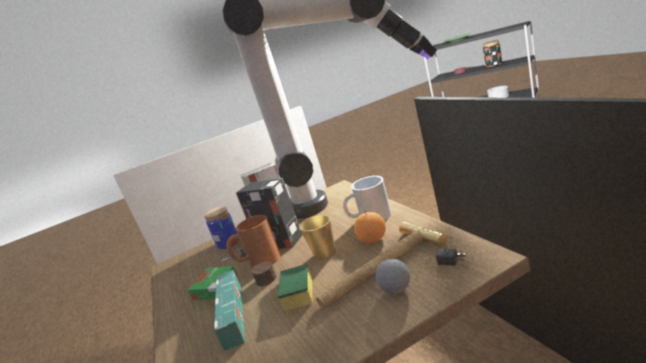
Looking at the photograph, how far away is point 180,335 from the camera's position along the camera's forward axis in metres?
0.770

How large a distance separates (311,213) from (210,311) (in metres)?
0.399

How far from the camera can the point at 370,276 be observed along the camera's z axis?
75.8cm

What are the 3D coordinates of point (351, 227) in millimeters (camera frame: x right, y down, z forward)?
(70, 114, 982)

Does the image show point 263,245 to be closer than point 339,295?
No

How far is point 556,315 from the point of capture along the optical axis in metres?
1.171

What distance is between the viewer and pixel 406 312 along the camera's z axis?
2.130 ft

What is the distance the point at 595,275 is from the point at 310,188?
0.758 m

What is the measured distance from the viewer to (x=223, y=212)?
3.480 feet

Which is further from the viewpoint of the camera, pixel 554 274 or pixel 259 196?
pixel 554 274

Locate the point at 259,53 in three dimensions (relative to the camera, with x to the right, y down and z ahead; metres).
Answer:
(-0.159, -0.320, 0.997)

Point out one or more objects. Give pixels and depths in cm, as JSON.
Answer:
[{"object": "hammer", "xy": [391, 253], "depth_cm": 78.2}, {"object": "box", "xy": [228, 311], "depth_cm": 71.4}, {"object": "sponge", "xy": [295, 287], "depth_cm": 74.3}, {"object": "mug", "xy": [255, 241], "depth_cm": 89.9}]

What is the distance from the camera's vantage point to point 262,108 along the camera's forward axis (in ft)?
3.445

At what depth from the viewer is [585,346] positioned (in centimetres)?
111.5

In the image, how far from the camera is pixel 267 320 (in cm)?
73.5

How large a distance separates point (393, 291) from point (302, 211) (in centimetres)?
48.0

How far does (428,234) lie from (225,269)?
0.458 meters

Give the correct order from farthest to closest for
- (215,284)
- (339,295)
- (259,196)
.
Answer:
1. (259,196)
2. (215,284)
3. (339,295)
